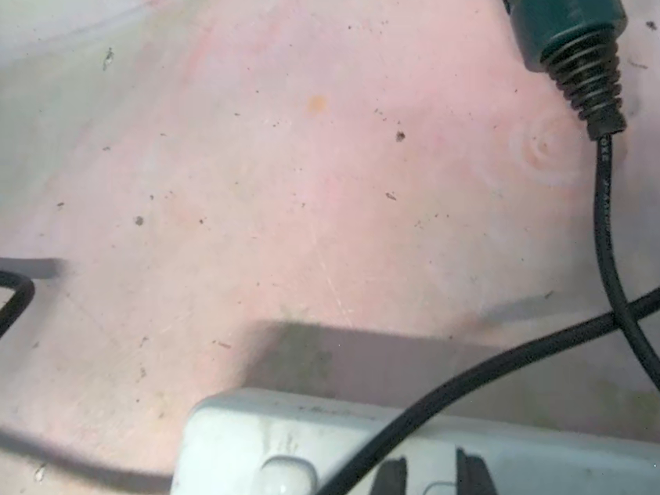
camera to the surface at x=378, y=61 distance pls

7.2in

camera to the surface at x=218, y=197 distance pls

7.5in

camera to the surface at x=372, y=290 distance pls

6.9in

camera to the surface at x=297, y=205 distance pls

7.2in

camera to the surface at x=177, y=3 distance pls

8.2in

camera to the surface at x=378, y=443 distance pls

5.5in

